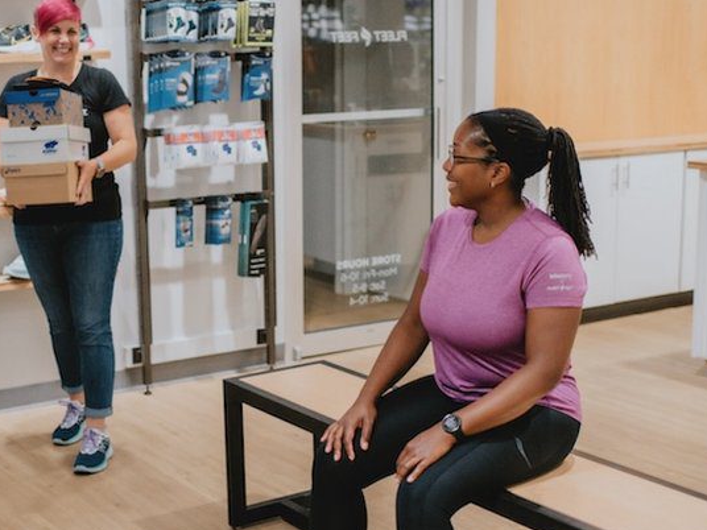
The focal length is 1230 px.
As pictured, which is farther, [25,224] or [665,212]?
[665,212]

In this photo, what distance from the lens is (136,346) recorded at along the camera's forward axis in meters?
5.35

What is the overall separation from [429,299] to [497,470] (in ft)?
1.47

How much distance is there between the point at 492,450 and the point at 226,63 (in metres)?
2.92

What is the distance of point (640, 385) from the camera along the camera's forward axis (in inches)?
214

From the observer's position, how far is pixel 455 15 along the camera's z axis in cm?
617

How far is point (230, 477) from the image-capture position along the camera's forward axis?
3739mm

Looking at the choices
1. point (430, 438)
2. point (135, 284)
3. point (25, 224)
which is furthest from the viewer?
point (135, 284)

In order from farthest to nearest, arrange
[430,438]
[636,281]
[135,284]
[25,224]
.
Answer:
[636,281], [135,284], [25,224], [430,438]

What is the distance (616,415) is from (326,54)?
2.14m

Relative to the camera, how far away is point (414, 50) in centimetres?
612

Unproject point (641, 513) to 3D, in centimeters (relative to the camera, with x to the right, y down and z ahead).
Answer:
(60, 52, 263)

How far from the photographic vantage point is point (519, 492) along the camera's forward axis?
8.99ft

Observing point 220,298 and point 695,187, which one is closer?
point 220,298

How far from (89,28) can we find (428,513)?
313cm

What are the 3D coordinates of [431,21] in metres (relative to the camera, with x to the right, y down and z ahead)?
(0.38, -1.19, 6.13)

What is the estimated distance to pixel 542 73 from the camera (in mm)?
6812

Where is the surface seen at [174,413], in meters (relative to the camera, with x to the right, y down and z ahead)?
(-0.73, 0.61, 5.00)

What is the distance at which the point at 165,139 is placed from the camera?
518 centimetres

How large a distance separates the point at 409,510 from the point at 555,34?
4.65 metres

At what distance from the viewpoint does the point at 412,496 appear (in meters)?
2.66

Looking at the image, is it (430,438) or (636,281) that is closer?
(430,438)

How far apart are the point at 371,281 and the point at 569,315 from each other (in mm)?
3439
